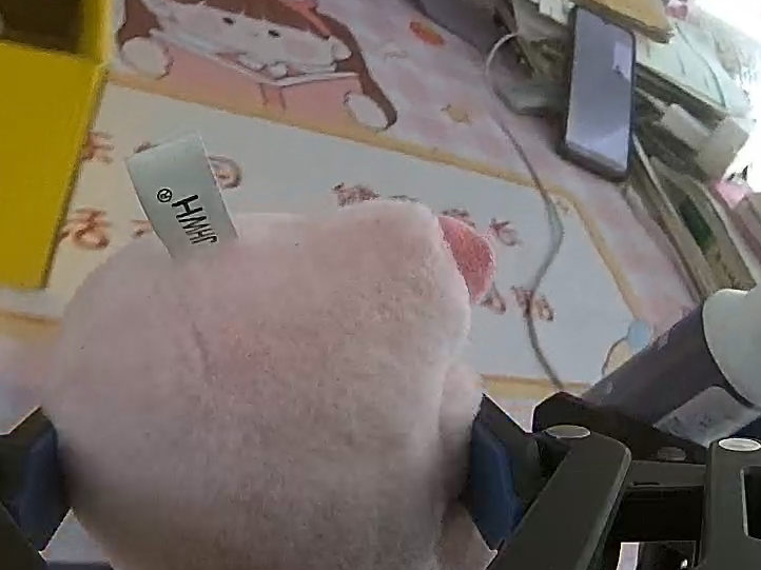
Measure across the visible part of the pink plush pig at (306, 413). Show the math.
Real span ~ 6.5 cm
Endpoints: (46, 411), (474, 415)
Span in the image = sqrt((474 - 46)**2 + (415 - 411)**2) = 428 px
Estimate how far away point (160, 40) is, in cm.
51.7
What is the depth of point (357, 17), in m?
0.672
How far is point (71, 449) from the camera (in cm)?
11.1
